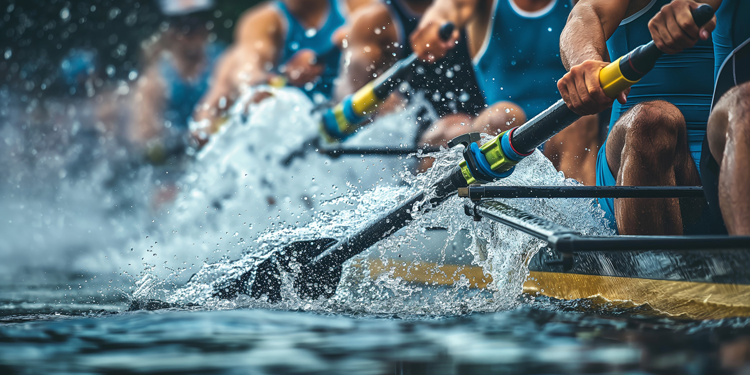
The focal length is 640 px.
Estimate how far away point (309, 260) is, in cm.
146.7
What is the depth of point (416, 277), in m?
1.57
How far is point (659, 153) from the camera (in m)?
1.21
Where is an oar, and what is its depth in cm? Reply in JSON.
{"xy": [462, 174], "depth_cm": 125.3}
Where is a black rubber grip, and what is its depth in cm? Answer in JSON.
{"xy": [652, 52], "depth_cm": 91.8}
